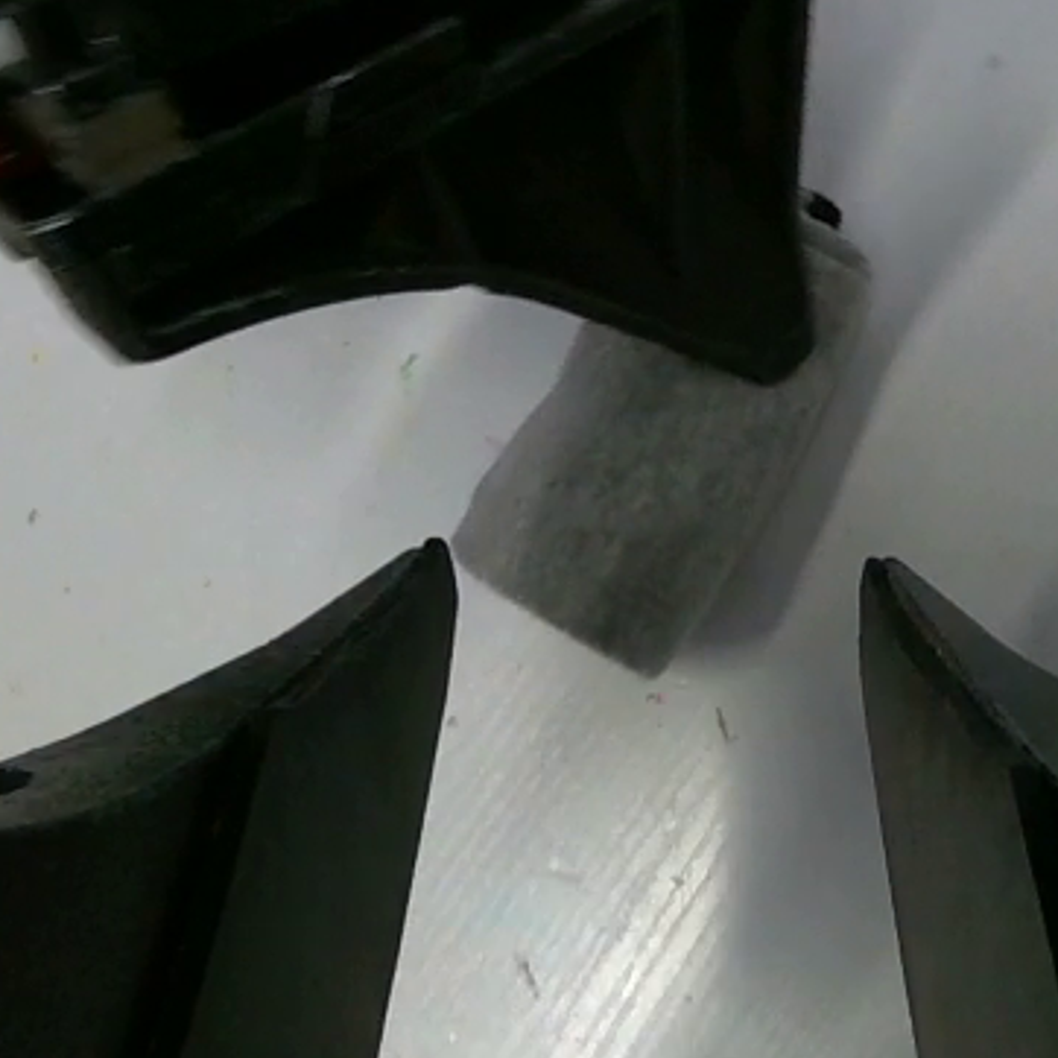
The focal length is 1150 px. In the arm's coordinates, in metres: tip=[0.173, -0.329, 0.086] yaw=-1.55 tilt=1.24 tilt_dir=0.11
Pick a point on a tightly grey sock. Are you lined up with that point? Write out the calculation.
Tightly grey sock: pixel (609, 521)
Where the gripper would land, going straight down: (768, 666)
Error right in the picture ≈ -0.018 m
Error up in the picture ≈ 0.017 m
Picture right, in the arm's axes = (cos(yaw), sin(yaw)) = (cos(-1.55), sin(-1.55)) = (0.021, -1.000)
Picture up, in the arm's axes = (-sin(yaw), cos(yaw)) = (1.000, 0.021)
Move = error right × picture right + error up × picture up = -0.018 × (0.021, -1.000) + 0.017 × (1.000, 0.021) = (0.017, 0.018) m
New position = tip + move = (0.173, -0.329) + (0.017, 0.018) = (0.190, -0.311) m
Distance to move = √(0.017² + 0.018²) = 0.025 m
Lined up (within 0.02 m)? 0.025 ≥ 0.02, so no
